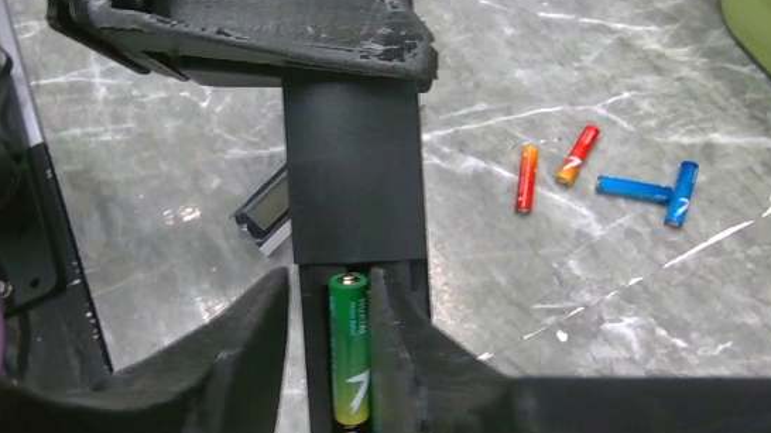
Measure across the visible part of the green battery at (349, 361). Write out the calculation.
Actual span ≈ 4.2 cm
Endpoints: (348, 274), (351, 426)
Apparent span = √((351 - 348)² + (426 - 274)²) = 152 px
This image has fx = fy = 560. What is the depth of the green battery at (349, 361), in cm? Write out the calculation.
Depth = focal length · actual span / apparent span = 560 · 4.2 / 152 = 15.5 cm
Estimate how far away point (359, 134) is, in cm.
15.0
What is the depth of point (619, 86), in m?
0.373
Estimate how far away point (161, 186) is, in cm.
38.5
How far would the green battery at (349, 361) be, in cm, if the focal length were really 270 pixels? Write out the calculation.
Depth = focal length · actual span / apparent span = 270 · 4.2 / 152 = 7.5 cm
